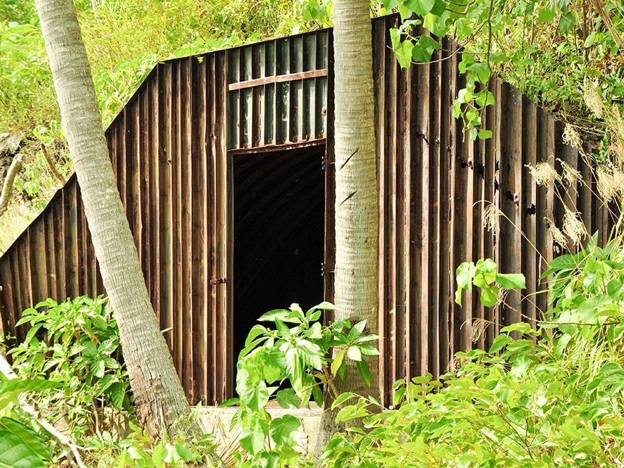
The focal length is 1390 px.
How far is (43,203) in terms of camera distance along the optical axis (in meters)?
20.9

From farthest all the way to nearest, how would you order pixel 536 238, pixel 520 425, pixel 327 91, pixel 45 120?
pixel 45 120 > pixel 327 91 > pixel 536 238 > pixel 520 425

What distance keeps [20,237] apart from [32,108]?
879cm

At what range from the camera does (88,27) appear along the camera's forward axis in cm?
2237

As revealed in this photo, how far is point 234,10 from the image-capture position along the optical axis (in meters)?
21.0

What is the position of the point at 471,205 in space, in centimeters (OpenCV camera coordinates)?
(104, -18, 903)

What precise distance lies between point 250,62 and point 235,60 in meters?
0.23

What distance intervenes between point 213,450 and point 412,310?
2.10 m

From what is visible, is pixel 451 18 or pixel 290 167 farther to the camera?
pixel 290 167

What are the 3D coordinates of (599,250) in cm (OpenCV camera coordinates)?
(129, 8, 623)

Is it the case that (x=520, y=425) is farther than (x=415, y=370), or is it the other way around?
(x=415, y=370)

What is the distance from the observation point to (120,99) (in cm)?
1875

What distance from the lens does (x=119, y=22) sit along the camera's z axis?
21.2m

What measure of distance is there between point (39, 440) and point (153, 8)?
19.3 metres

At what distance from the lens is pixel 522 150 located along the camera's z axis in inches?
341

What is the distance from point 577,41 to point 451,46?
1324 millimetres

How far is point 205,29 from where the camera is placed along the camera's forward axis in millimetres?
21346

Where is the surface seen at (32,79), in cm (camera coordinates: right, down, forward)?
(-425, -234, 2114)

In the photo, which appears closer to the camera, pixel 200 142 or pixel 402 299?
pixel 402 299

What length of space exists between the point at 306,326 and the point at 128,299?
8.46 ft

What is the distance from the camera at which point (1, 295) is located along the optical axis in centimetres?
1369

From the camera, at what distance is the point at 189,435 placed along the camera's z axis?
8563mm

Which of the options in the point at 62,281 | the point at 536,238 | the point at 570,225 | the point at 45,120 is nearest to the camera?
the point at 570,225
